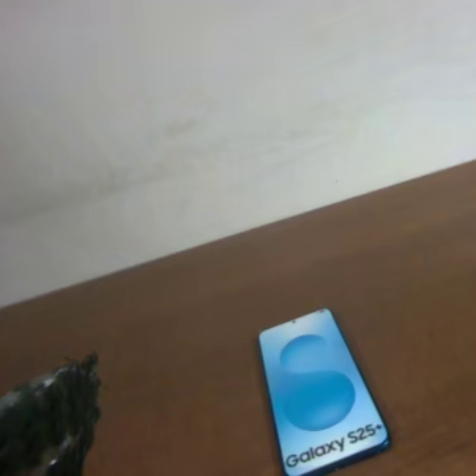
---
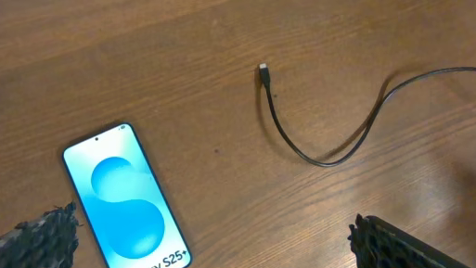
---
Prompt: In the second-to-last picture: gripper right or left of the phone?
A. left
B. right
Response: A

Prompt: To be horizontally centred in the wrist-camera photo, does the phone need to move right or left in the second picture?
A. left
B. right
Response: B

